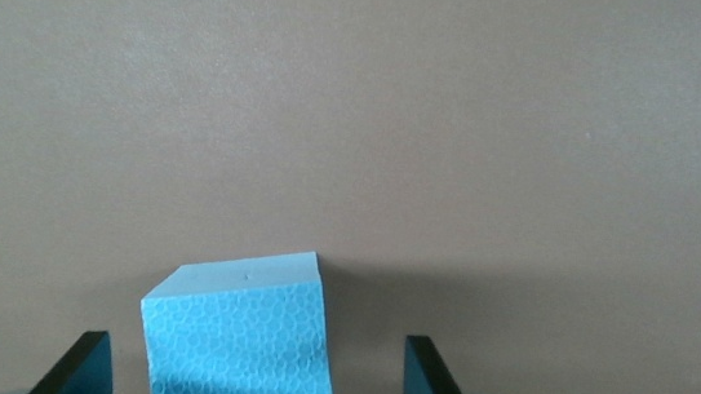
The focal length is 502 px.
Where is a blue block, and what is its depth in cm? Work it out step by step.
Pixel: (243, 362)
Edges: (150, 377), (328, 358)
Apparent size = √((328 - 150)² + (377 - 358)²) = 179 px
True size ≈ 5.4 cm
Depth = focal length × true size / apparent size = 502 × 5.4 / 179 = 15.1 cm
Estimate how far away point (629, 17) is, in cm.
22.0
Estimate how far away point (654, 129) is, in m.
0.219
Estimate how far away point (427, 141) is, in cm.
21.8
